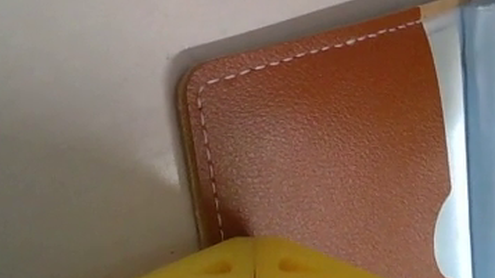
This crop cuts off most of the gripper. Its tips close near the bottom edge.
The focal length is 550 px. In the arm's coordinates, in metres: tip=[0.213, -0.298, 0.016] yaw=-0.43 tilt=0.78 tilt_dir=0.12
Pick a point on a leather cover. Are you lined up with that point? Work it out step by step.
Leather cover: pixel (315, 133)
Where the gripper would land if lowered vertically: (238, 256)
Gap right in the picture ~ 0.015 m
Gap up in the picture ~ 0.021 m
Picture right, in the arm's axes = (cos(yaw), sin(yaw)) = (cos(-0.43), sin(-0.43)) = (0.909, -0.417)
Picture up, in the arm's axes = (-sin(yaw), cos(yaw)) = (0.417, 0.909)
Move = gap right * picture right + gap up * picture up = 0.015 * (0.909, -0.417) + 0.021 * (0.417, 0.909) = (0.022, 0.013) m
New position = tip + move = (0.213, -0.298) + (0.022, 0.013) = (0.235, -0.285) m
Length of the move = sqrt(0.022**2 + 0.013**2) = 0.026 m
Lined up (within 0.02 m)? 0.026 >= 0.02, so no
